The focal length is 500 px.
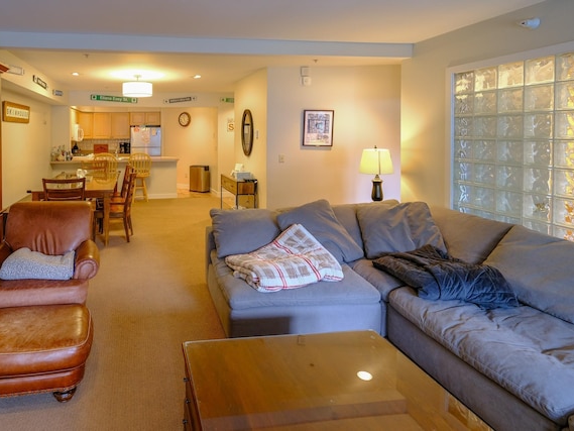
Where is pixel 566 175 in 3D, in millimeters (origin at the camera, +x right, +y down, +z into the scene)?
(1915, -277, 3459)

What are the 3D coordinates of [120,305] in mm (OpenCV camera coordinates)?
(-1360, 733, 4019)

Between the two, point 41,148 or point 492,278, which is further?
point 41,148

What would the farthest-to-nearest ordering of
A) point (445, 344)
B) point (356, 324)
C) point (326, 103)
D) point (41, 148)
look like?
point (41, 148) → point (326, 103) → point (356, 324) → point (445, 344)

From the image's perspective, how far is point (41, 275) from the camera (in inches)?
122

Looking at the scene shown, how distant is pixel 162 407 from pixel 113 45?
3720 mm

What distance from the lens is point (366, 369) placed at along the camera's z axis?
208 cm

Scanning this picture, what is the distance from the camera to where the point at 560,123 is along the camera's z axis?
3.47 metres

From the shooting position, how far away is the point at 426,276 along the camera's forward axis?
3.00m

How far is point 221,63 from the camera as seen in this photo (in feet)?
21.0

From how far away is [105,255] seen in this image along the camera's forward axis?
5.68 metres

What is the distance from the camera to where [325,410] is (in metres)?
1.77

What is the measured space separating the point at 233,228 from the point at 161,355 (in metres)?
1.14

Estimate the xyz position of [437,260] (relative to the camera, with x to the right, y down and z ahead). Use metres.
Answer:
(0.99, 0.30, 3.31)

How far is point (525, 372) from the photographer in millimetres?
2043

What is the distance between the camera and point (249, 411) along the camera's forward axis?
1.74 meters

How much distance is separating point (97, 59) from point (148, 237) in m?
2.36

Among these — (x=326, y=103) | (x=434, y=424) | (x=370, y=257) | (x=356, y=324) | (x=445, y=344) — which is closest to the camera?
(x=434, y=424)

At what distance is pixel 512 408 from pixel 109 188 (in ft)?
17.1

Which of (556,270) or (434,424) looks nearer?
(434,424)

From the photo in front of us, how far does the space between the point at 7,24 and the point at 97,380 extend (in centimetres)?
341

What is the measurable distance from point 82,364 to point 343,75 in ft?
16.8

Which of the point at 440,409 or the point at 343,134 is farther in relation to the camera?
the point at 343,134
